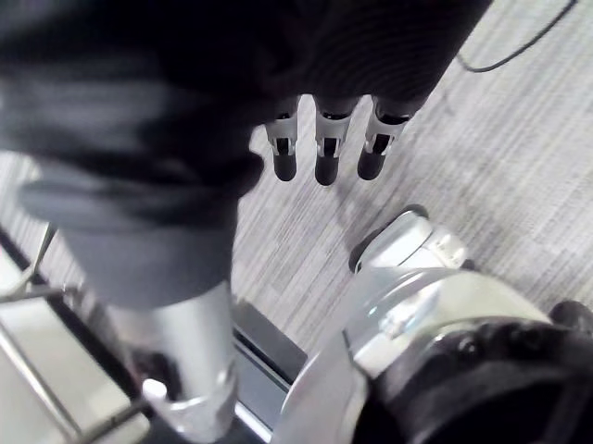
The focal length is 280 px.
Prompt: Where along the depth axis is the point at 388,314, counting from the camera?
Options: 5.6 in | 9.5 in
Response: 5.6 in

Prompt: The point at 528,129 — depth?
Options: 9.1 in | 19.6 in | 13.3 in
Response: 19.6 in

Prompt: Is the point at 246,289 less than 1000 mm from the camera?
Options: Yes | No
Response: Yes

